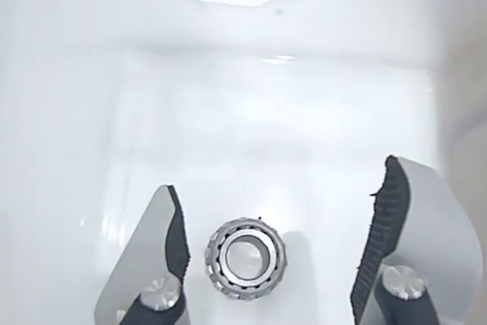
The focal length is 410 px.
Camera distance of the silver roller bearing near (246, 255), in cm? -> Roughly 19.3 centimetres.
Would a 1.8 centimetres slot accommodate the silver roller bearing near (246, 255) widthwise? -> Nope.
